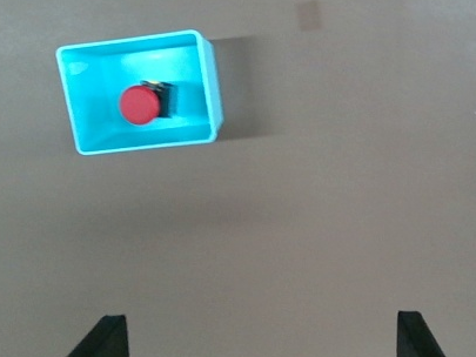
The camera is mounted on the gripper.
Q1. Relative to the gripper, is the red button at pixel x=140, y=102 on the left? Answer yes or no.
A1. yes

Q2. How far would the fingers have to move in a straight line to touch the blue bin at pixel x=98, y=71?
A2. approx. 0.425 meters

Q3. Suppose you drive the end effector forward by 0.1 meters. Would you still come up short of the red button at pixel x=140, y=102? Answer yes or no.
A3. yes

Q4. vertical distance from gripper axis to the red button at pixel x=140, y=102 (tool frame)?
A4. up: 0.085 meters

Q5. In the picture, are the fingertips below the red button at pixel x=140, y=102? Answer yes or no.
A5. yes

